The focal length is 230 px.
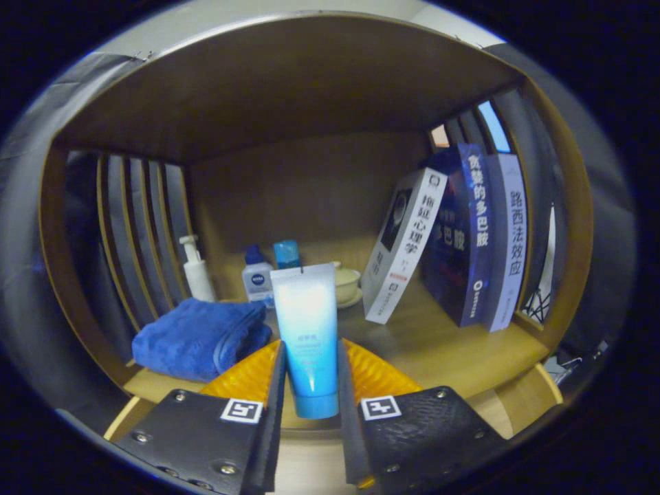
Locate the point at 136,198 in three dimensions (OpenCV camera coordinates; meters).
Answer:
(-0.301, -0.095, 0.249)

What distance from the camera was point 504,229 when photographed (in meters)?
0.195

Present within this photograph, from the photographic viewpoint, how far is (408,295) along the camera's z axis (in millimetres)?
389

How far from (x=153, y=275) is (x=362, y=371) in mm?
348

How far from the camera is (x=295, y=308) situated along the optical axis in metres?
0.128

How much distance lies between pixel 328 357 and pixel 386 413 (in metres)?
0.073

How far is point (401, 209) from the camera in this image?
1.092ft

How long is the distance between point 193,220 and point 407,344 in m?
0.472

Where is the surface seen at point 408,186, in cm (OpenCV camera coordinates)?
(12.3, -10.9, 32.6)

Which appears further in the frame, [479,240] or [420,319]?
[420,319]

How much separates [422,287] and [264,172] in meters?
0.407

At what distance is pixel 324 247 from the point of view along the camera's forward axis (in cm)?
45.1

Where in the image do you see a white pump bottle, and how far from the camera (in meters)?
(195,270), 0.345 meters

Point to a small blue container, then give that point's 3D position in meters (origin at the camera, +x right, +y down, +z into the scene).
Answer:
[287, 254], at (-0.070, 0.012, 0.361)

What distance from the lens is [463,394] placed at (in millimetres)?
141

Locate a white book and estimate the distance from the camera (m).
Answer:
[405,246], 0.279 m

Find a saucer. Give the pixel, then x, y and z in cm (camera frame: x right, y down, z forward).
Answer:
(346, 280), at (2.8, 6.0, 35.9)

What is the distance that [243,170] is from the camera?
0.414 meters

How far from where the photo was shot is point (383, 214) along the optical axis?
44.4 centimetres

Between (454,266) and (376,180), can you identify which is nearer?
(454,266)

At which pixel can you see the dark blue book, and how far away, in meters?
[466, 240], 0.238 meters

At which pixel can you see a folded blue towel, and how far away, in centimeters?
(202, 337), 20.3 centimeters
